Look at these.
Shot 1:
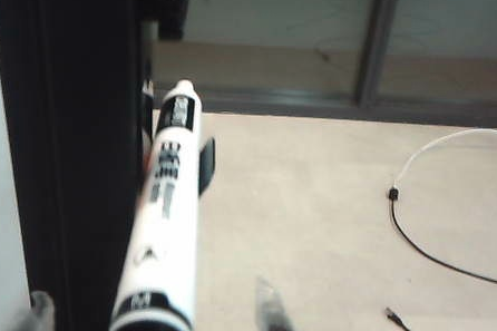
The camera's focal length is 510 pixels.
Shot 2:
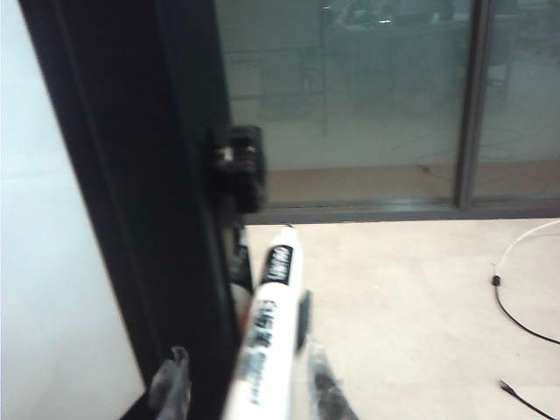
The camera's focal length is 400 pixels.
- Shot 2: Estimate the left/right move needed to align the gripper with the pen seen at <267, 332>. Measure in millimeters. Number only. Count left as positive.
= -4
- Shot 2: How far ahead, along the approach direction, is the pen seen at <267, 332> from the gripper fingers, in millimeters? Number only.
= 11
